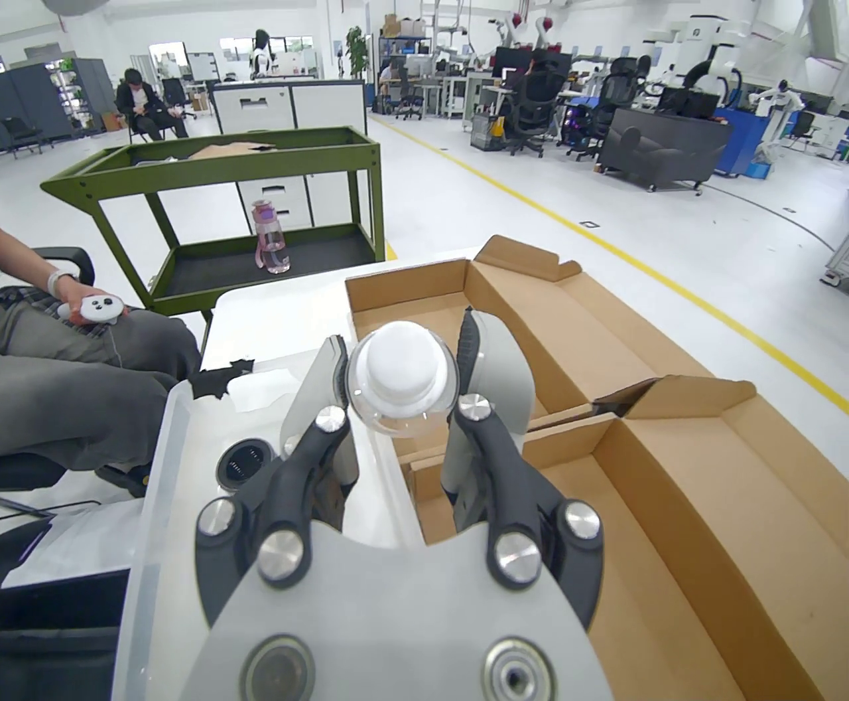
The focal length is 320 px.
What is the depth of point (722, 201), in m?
2.77
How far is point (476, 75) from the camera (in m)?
4.08
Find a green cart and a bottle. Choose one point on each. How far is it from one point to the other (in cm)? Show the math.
Green cart: at (195, 273), depth: about 100.3 cm
Bottle: at (272, 256), depth: about 100.1 cm
Difference in the image plane: about 26.0 cm
Depth difference = 100.3 - 100.1 = 0.2 cm
Total distance = sqrt(difference in the image plane^2 + depth difference^2) = sqrt(26.0^2 + 0.2^2) = 26.0 cm
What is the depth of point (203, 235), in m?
2.18
